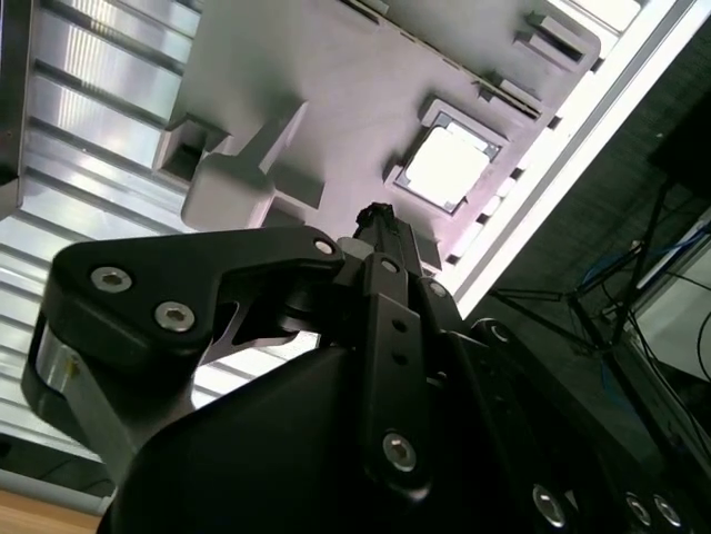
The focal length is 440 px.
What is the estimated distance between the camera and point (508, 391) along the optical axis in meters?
0.090

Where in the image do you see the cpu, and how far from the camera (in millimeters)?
(444, 166), 282 millimeters

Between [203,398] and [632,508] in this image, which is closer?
[632,508]

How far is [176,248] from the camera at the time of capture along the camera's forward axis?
0.298ft

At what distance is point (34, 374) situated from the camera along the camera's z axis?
0.273 feet

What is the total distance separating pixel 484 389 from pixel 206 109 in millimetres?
264

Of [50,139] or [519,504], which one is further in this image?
[50,139]

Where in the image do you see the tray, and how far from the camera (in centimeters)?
[332,79], 27.2 centimeters

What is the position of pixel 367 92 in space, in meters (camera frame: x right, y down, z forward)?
(0.008, -0.107, 0.276)

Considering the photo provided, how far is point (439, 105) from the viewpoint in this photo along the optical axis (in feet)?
0.873

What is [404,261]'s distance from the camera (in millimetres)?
143

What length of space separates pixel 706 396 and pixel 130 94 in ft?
6.271

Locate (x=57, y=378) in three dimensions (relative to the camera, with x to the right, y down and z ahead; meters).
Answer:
(-0.054, 0.021, 0.080)

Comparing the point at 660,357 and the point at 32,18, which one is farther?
the point at 660,357

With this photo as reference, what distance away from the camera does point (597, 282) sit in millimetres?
1196

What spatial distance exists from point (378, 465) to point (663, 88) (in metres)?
1.304

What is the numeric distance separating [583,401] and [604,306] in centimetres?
47.0

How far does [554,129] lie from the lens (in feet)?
0.948

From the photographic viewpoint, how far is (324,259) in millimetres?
113
